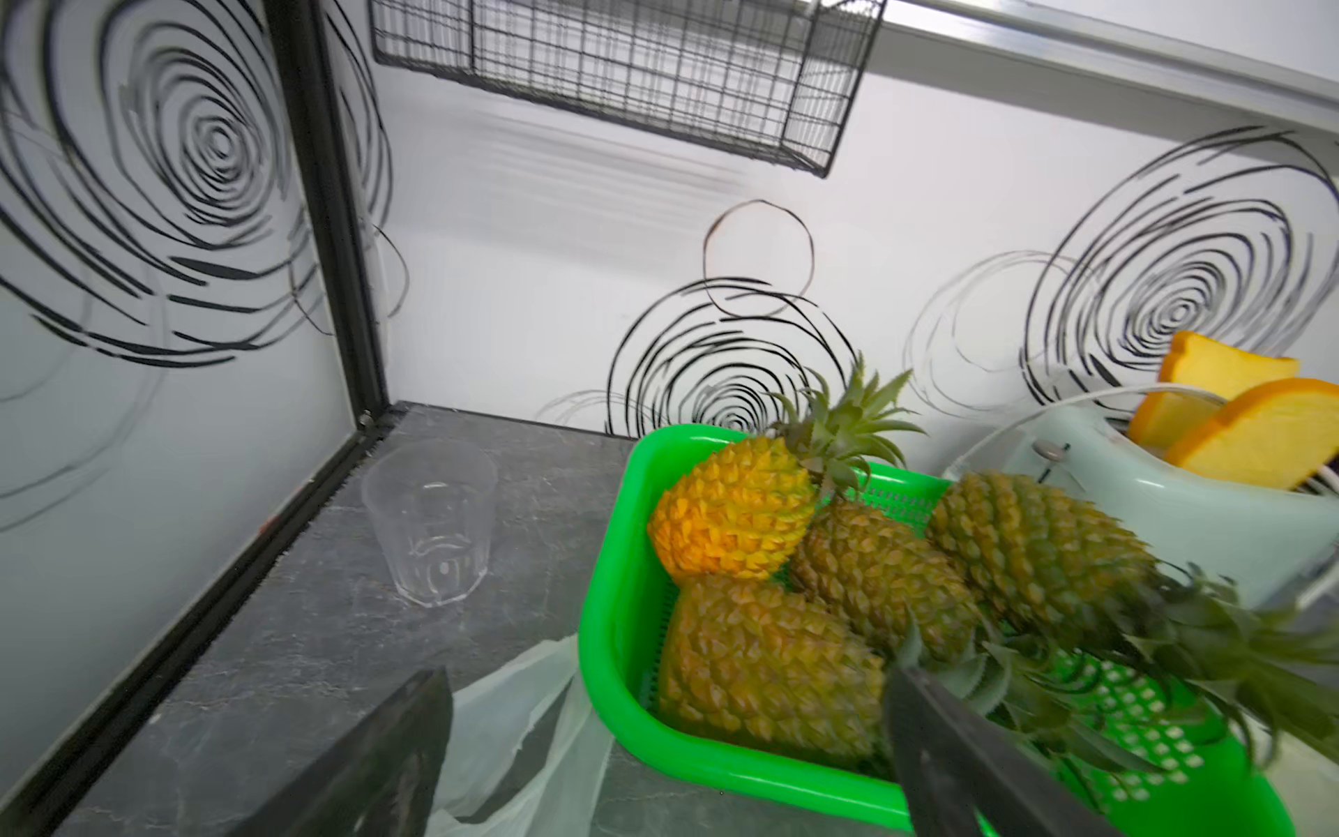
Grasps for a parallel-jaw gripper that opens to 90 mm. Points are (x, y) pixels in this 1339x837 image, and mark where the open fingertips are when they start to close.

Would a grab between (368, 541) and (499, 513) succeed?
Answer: Yes

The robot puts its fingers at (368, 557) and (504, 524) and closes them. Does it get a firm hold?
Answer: Yes

